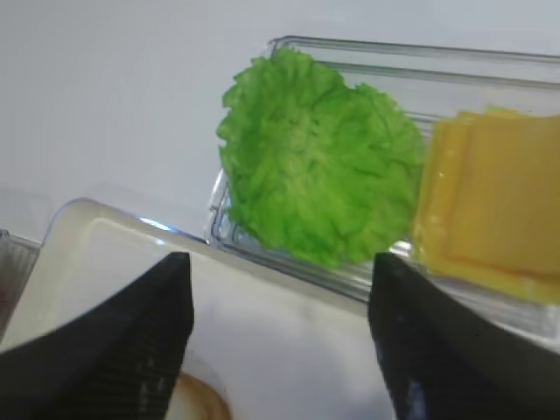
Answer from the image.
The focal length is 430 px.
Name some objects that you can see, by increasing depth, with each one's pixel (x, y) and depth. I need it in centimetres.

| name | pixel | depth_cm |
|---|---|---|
| yellow cheese slice | [506, 215] | 21.5 |
| green lettuce leaf | [319, 170] | 26.1 |
| clear plastic tray | [431, 84] | 26.1 |
| brown bread bun | [192, 399] | 26.9 |
| white tray | [277, 346] | 28.0 |
| clear plastic tray | [18, 256] | 37.1 |

